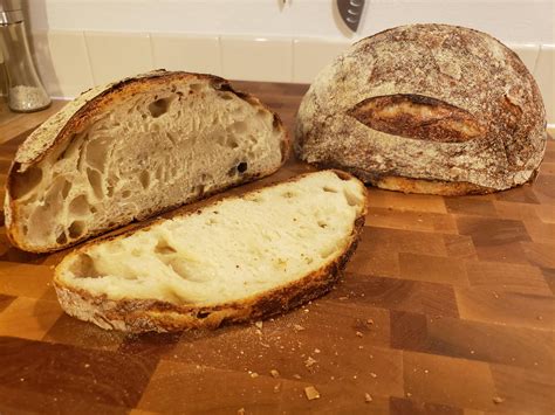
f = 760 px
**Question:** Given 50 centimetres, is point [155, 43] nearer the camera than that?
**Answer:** no

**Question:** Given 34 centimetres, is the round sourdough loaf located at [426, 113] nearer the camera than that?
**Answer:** no

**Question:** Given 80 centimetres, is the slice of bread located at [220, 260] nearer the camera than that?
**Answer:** yes

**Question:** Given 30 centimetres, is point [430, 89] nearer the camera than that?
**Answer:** no

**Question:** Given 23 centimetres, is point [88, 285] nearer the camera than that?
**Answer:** no

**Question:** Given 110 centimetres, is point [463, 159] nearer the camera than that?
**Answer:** yes

